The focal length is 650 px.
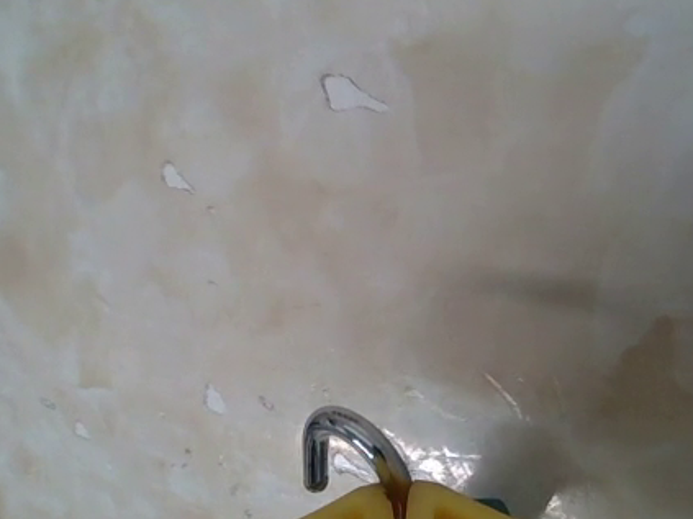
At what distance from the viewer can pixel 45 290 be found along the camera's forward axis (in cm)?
19.1

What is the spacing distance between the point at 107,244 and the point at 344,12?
89 mm

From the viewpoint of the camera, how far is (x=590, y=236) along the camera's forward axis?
0.344 ft

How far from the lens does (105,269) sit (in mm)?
175

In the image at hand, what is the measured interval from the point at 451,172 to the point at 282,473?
0.253 ft

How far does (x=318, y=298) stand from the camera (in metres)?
0.14

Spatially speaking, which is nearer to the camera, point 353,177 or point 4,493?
point 353,177

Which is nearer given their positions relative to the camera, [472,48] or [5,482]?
[472,48]

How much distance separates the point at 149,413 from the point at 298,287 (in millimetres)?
60

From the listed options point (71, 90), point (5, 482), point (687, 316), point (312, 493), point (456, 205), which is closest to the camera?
point (687, 316)

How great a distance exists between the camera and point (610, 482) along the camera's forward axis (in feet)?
0.34

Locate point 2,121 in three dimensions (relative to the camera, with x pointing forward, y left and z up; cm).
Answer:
(19.8, 10.2, 4.1)

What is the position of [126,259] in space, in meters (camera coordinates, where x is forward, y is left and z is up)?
(0.170, 0.056, 0.000)

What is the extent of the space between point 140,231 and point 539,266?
10.3cm

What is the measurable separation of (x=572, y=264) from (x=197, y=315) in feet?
0.29

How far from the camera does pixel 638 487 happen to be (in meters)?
0.10

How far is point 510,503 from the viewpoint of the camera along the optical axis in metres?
0.12

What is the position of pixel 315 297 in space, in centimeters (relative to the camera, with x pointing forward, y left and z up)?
(13.7, 0.6, -0.8)

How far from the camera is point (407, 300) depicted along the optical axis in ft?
0.41

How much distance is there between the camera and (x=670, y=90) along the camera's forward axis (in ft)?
0.32

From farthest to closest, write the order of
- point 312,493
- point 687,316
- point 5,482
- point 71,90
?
point 5,482 > point 71,90 > point 312,493 > point 687,316

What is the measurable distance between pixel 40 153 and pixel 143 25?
2.09 inches

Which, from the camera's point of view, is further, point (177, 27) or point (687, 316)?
point (177, 27)
